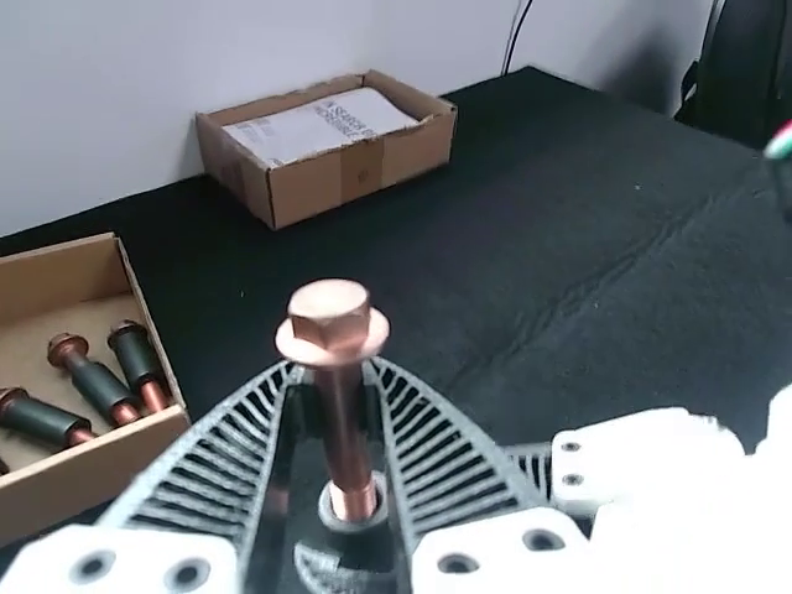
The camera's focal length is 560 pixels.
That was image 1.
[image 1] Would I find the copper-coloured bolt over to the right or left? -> left
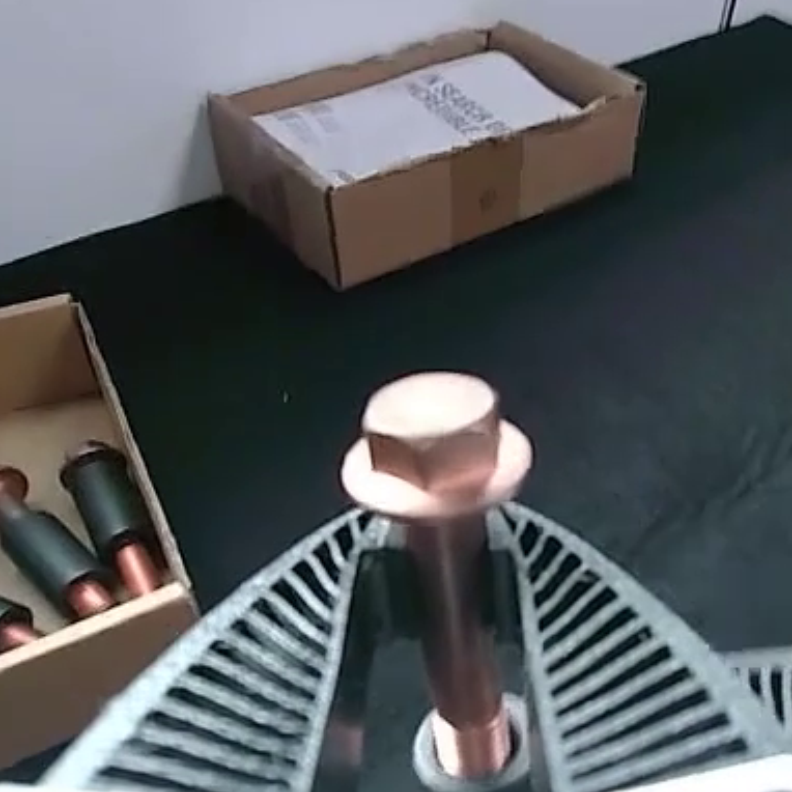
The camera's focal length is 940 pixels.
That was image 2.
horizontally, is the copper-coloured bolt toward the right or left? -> left
